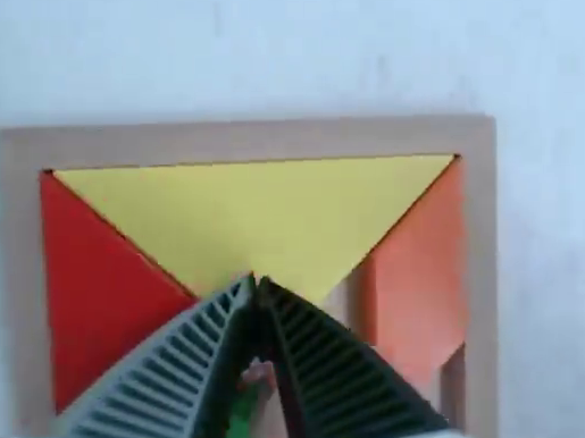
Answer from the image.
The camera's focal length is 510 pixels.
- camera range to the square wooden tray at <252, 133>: 124 mm.
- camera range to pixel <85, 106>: 126 mm.
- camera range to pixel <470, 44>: 141 mm.
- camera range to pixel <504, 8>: 142 mm.
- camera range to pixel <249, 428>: 130 mm.
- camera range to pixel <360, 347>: 100 mm.
